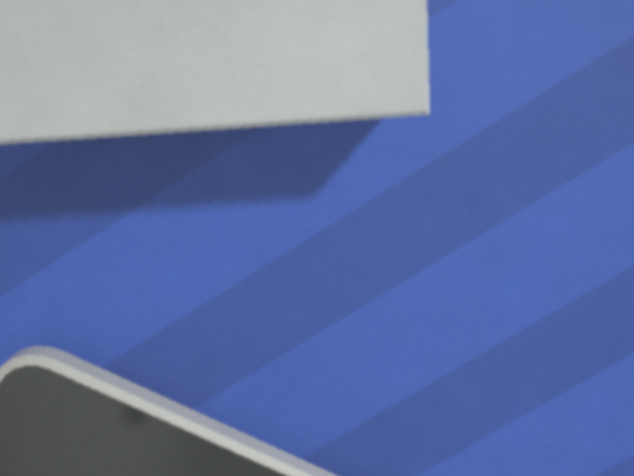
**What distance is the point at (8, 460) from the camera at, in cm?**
Estimated at 16.8 centimeters.

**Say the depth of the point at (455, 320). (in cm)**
It's about 16.9 centimeters away.

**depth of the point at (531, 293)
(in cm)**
That's 16.8 centimeters.

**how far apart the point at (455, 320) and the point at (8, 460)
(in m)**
About 0.116 meters.

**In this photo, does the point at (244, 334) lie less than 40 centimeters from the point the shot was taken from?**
yes

